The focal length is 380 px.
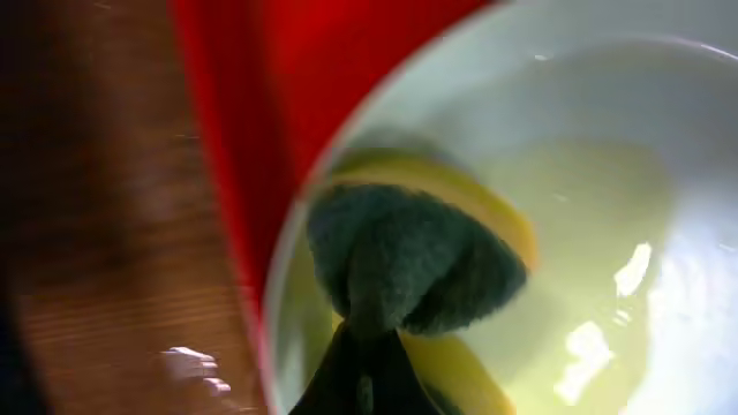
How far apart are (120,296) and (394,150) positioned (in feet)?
0.308

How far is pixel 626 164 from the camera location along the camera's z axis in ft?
0.357

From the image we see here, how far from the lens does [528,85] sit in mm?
104

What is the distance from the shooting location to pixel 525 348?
0.121 m

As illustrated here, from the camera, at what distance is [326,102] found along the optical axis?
0.104 metres

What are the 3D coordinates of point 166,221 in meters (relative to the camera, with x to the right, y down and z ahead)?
(-0.060, 0.004, 0.109)

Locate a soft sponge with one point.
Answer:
(405, 259)

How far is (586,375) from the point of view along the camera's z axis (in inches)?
4.81

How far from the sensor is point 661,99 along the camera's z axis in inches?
4.10

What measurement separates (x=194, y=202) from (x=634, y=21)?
13.1 cm

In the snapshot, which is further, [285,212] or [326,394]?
[285,212]

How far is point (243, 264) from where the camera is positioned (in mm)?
112

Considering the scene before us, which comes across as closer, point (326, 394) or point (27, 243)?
point (326, 394)

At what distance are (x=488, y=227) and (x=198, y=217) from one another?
0.279 feet

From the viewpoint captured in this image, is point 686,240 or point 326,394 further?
point 686,240

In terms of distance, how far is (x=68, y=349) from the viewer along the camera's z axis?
0.380ft

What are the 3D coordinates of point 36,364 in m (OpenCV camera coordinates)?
(-0.105, 0.049, 0.116)

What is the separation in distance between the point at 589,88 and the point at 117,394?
172mm
